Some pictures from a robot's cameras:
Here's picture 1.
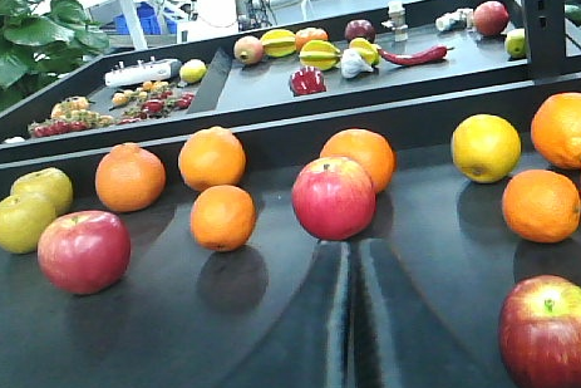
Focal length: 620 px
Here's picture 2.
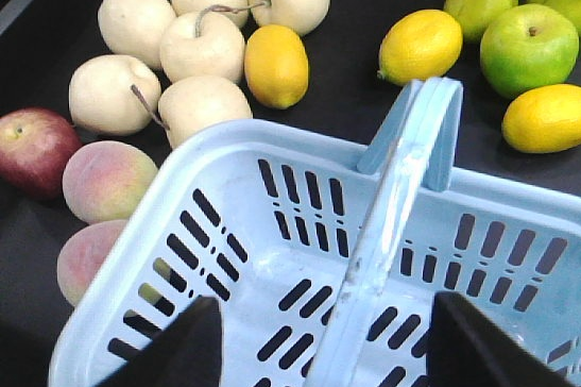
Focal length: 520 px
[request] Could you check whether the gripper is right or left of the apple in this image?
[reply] Right
